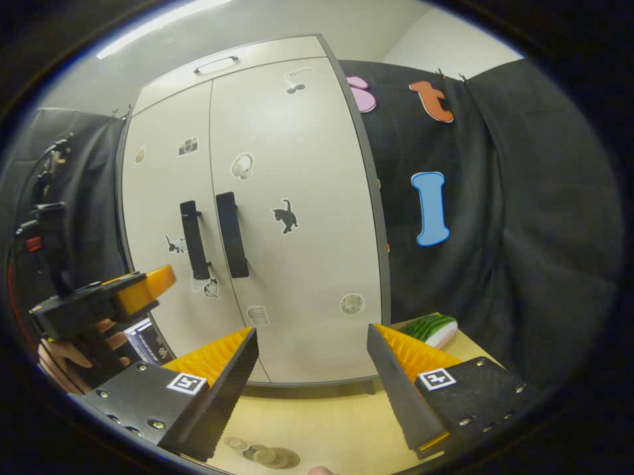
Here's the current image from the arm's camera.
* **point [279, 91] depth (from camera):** 11.3 inches.
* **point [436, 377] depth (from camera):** 2.4 inches.
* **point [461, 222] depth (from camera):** 26.1 inches.
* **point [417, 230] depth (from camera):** 27.1 inches.
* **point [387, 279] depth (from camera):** 12.9 inches.
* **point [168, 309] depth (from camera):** 13.9 inches.
